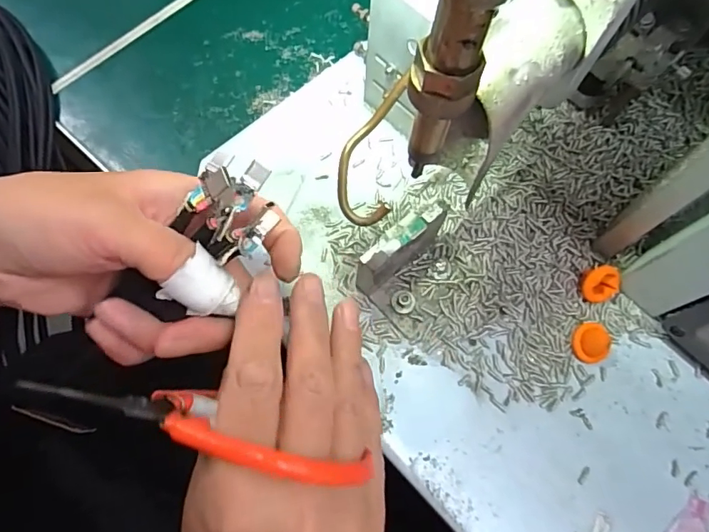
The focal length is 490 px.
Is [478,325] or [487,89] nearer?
[487,89]

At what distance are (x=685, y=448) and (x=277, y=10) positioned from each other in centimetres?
35.7

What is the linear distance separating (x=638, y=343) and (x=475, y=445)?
0.338 ft

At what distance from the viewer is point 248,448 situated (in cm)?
15.3

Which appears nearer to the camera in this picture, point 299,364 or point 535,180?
point 299,364

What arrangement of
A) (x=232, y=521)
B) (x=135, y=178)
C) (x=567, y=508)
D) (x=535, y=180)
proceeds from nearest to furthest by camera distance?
(x=232, y=521)
(x=135, y=178)
(x=567, y=508)
(x=535, y=180)

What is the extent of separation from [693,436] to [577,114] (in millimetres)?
188

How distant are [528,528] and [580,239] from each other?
149mm

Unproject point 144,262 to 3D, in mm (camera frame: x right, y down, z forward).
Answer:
(-74, -1, 175)

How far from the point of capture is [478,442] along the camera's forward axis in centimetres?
23.5

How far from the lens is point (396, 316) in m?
0.253

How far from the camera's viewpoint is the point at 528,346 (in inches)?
9.90

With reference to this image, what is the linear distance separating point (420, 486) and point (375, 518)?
5.6 cm

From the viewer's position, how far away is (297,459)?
15.5 cm

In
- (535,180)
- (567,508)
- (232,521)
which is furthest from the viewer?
(535,180)

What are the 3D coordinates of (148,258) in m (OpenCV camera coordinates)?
(-0.073, -0.003, 0.174)

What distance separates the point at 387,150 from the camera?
291mm

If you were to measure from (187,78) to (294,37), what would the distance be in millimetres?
77

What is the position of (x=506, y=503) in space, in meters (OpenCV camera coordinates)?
(0.069, 0.109, 0.225)

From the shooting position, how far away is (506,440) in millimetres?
236

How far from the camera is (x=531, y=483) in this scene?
0.753 ft

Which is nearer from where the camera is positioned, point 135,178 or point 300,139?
point 135,178

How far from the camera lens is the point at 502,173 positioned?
11.21 inches
